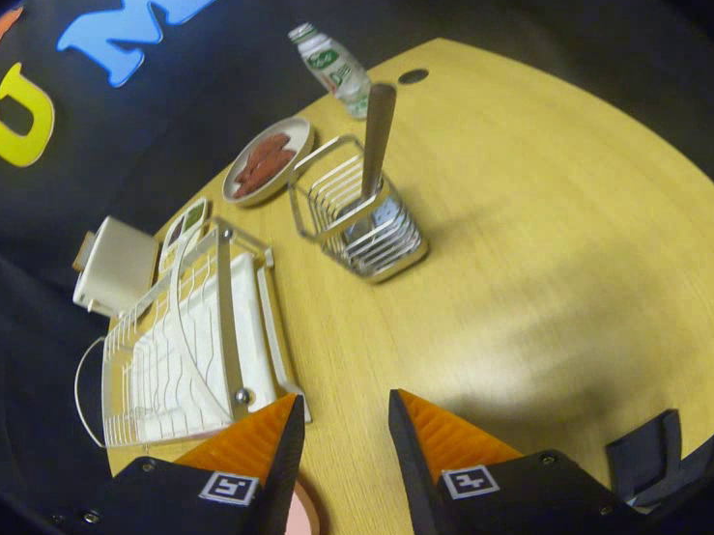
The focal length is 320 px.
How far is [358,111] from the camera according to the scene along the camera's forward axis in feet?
1.366

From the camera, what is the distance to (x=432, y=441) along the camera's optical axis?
3.64 inches

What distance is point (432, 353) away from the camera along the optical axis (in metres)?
0.220

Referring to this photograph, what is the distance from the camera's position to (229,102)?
0.539 metres

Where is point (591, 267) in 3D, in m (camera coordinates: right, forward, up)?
(0.166, 0.179, 0.001)

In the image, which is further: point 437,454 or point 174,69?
point 174,69

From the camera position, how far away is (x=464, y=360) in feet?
0.670

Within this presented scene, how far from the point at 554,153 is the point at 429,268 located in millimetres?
180

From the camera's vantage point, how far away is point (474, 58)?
0.391 m

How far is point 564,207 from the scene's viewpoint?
8.38 inches

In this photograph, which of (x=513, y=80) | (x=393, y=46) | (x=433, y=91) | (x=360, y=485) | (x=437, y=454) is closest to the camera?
(x=437, y=454)

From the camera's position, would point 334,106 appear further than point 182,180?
No

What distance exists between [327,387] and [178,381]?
263 mm

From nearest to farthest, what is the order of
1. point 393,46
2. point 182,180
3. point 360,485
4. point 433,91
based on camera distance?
point 360,485 < point 433,91 < point 393,46 < point 182,180

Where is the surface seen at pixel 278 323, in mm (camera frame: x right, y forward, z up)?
(-80, 314, -67)

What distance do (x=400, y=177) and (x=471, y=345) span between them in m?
0.223

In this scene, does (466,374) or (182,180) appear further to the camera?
(182,180)

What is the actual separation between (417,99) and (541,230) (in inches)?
12.46

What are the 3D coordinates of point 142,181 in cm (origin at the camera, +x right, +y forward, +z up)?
(-51.1, 60.7, 24.2)

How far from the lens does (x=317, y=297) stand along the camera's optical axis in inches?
12.39

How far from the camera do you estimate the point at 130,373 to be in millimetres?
457

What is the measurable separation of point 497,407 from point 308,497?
0.585 feet

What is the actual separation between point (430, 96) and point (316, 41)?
0.615ft
